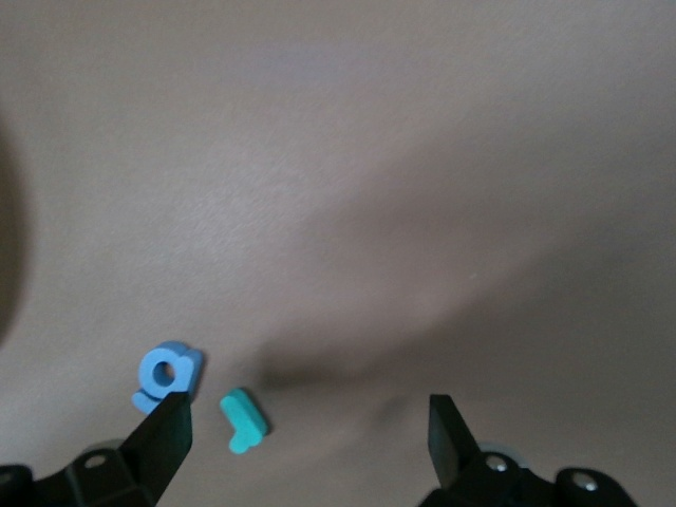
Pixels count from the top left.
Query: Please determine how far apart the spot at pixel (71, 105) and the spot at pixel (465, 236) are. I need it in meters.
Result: 0.178 meters
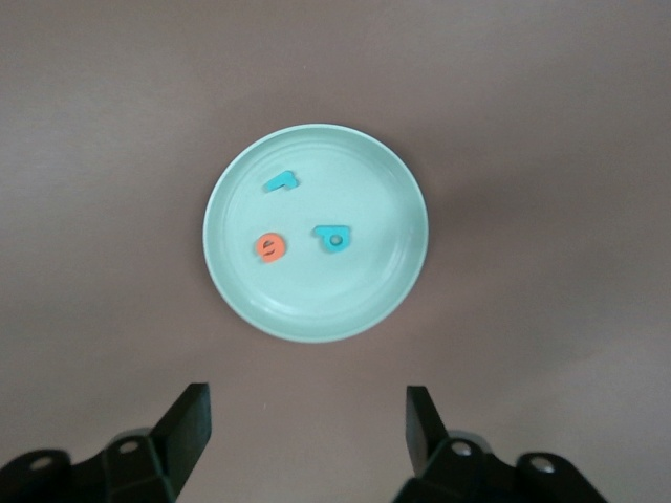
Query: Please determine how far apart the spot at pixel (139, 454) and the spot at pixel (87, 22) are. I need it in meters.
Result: 0.339 meters
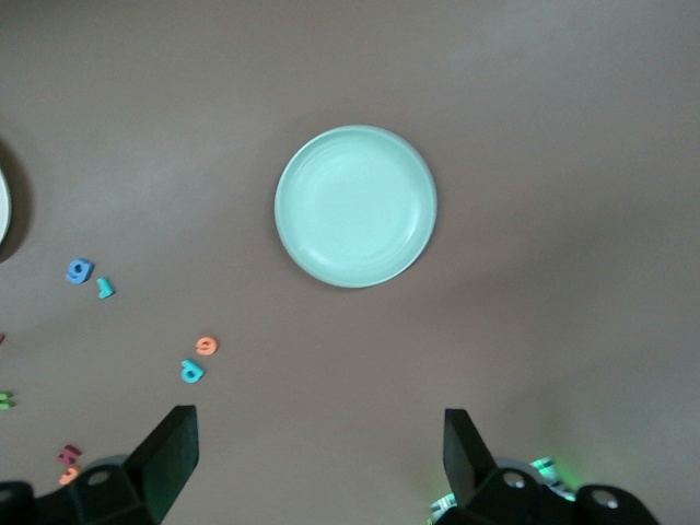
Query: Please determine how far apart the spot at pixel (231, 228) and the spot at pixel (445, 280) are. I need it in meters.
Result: 0.294 meters
